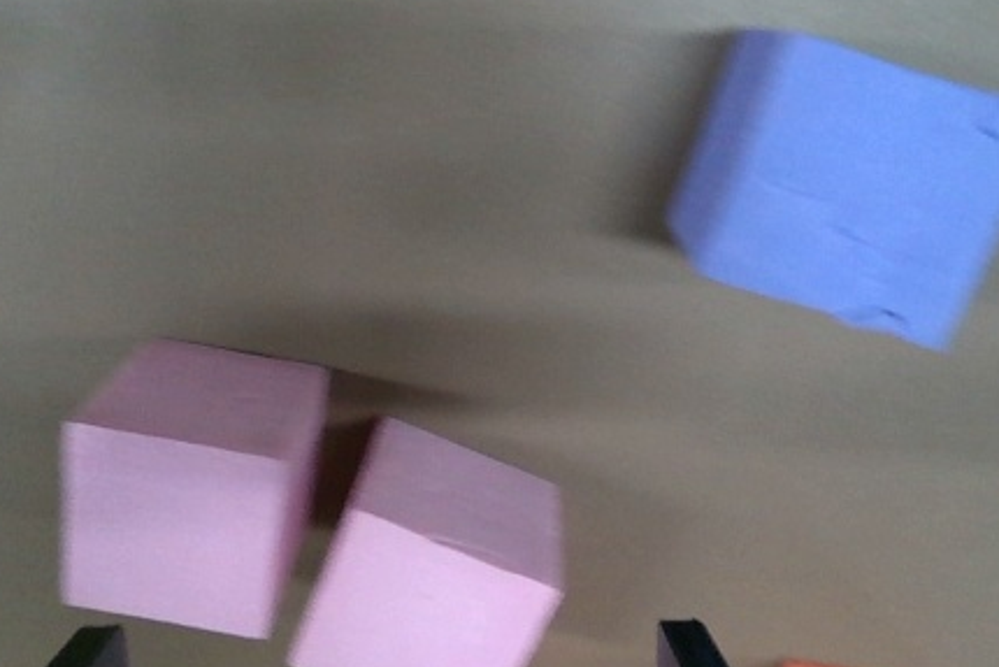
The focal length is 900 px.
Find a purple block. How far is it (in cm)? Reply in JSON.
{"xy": [444, 589], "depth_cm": 24.8}
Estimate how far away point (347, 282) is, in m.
0.285
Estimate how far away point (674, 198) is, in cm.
26.7
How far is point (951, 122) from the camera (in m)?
0.197
